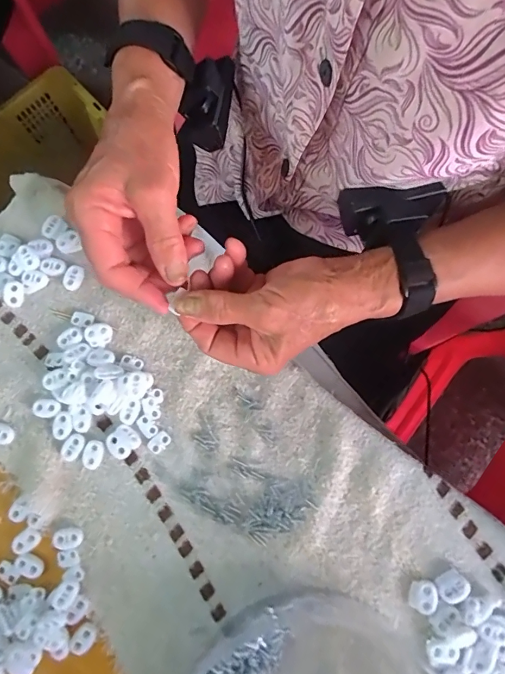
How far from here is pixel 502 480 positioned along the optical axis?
39.7cm

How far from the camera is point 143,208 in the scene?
25.8 cm

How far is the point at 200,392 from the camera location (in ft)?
1.127

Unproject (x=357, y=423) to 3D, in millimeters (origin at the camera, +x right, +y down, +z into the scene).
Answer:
(84, 69, 335)

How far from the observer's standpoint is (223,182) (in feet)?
1.478

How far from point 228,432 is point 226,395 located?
29 millimetres

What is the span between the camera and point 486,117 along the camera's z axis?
0.204 metres

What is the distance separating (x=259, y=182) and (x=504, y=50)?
220 millimetres

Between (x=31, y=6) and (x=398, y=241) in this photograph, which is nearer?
(x=398, y=241)

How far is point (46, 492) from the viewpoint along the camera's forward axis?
1.070 feet

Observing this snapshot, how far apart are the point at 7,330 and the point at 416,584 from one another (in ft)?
1.266

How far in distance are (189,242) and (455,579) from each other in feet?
1.023

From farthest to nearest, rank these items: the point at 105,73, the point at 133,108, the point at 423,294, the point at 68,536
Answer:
the point at 105,73 > the point at 68,536 > the point at 423,294 > the point at 133,108

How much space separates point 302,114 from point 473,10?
0.429 ft

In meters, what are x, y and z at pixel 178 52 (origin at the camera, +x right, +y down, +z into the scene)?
(-0.054, -0.207, 0.303)

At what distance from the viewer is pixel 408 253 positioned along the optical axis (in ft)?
0.976

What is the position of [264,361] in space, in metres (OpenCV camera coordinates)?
(0.008, 0.017, 0.291)

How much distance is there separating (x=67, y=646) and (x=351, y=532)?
0.227 m

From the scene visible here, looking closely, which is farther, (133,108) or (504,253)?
(504,253)

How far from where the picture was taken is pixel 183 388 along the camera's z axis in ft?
1.123

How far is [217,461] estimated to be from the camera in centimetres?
33.2

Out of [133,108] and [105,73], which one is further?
[105,73]

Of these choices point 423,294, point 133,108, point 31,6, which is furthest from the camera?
point 31,6
